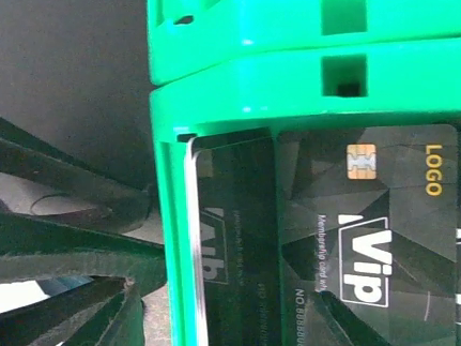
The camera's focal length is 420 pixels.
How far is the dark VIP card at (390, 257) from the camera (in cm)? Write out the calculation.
Actual size ≈ 5.0 cm
Edge pixels: (283, 257), (455, 257)
Size in the image = 455 - 283 = 172 px
Distance from the camera = focal length * actual size / size in the image = 420 * 5.0 / 172 = 12.2 cm
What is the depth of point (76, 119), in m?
0.175
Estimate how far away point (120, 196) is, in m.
0.154
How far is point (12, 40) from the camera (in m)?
0.181
